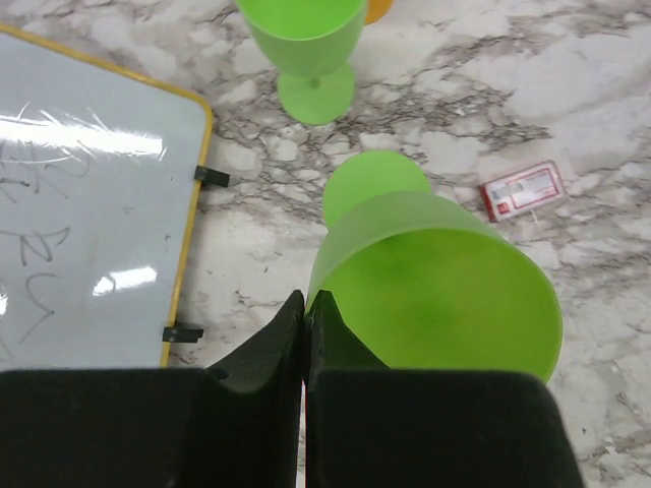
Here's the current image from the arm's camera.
Distance of the spot at pixel 475,303 from the lens in metres?

about 0.172 meters

Judging by depth only, is the spot at pixel 16,134 nearer to the viewer than the spot at pixel 276,49? Write 1 for yes and 0 for no.

0

Tell me the distance from the camera to the spot at pixel 170,160. Give it in metres.

about 0.348 meters

please estimate depth for the spot at pixel 440,82
Give it in metres.

about 0.383 meters

